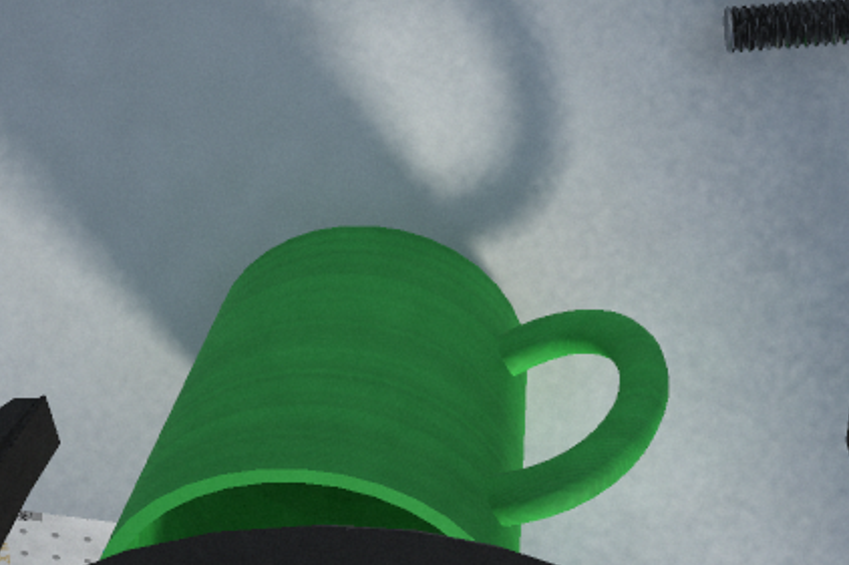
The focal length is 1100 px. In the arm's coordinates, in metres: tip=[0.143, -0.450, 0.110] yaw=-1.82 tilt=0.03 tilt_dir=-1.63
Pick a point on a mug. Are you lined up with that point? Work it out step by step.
Mug: at (381, 401)
Where the gripper would land: (492, 92)
Error right in the picture ≈ -0.019 m
Error up in the picture ≈ -0.036 m
Picture right, in the arm's axes = (cos(yaw), sin(yaw)) = (cos(-1.82), sin(-1.82)) = (-0.247, -0.969)
Picture up, in the arm's axes = (-sin(yaw), cos(yaw)) = (0.969, -0.247)
Move = error right × picture right + error up × picture up = -0.019 × (-0.247, -0.969) + (-0.036) × (0.969, -0.247) = (-0.030, 0.027) m
Target = tip + move = (0.143, -0.450) + (-0.030, 0.027) = (0.113, -0.423) m
Length of the move = √((-0.030)² + 0.027²) = 0.040 m
Lined up (within 0.02 m)? 0.040 ≥ 0.02, so no
